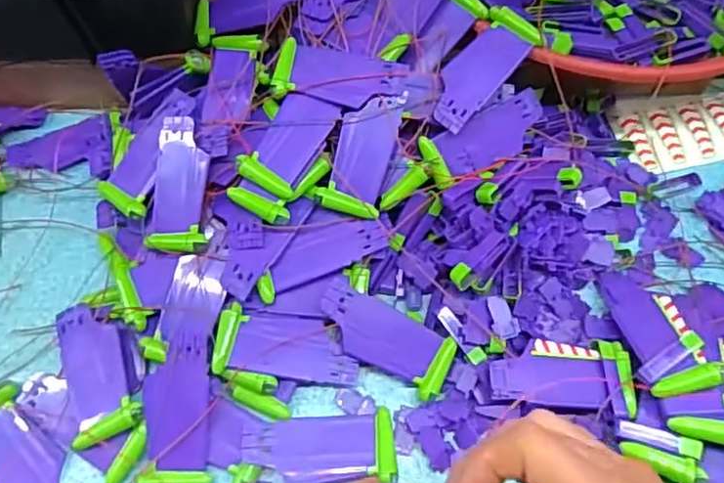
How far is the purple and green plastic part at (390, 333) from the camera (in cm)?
37.9
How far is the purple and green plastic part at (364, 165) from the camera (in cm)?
39.6
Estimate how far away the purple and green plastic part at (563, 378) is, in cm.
36.1
